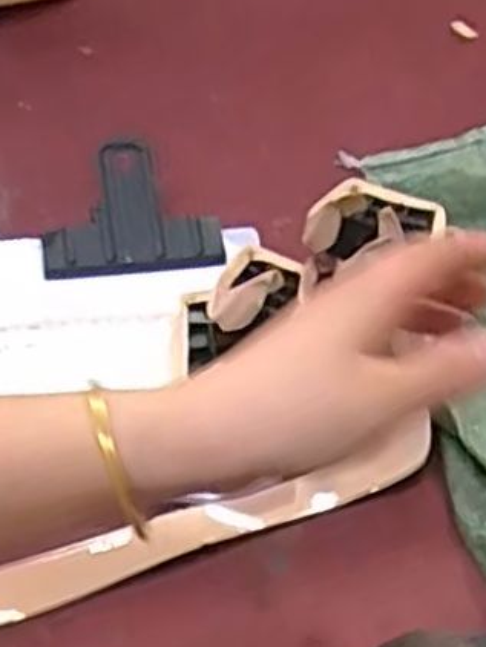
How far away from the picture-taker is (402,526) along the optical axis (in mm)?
473

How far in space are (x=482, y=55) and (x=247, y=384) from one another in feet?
2.252

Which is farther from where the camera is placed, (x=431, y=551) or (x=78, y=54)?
(x=78, y=54)

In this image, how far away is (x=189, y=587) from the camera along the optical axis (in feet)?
1.466

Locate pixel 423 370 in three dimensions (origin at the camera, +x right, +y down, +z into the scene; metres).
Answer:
(0.061, 0.016, 0.325)

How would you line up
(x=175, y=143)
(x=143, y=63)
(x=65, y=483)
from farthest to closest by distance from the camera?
(x=143, y=63) > (x=175, y=143) > (x=65, y=483)

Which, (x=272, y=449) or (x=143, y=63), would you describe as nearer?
(x=272, y=449)

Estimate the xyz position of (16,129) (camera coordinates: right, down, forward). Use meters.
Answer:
(-0.175, -0.146, 0.770)

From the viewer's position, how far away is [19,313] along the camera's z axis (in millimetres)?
594

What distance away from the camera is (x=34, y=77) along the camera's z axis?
0.863 m

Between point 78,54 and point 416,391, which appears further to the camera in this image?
point 78,54

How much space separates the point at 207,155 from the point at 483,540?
407 millimetres

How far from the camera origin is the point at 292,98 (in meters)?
0.831

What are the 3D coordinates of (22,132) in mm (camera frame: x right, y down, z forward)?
(-170, -143, 769)

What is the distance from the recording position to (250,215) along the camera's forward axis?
2.272 feet

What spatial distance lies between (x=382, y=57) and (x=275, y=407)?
0.661m

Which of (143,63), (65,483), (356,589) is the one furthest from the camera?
(143,63)

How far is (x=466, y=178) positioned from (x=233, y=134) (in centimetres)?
22.0

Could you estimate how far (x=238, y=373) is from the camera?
0.322 m

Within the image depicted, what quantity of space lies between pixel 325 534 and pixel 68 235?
284 millimetres

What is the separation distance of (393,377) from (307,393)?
1.16 inches

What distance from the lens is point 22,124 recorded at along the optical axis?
0.782 m

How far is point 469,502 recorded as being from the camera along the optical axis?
0.474 metres
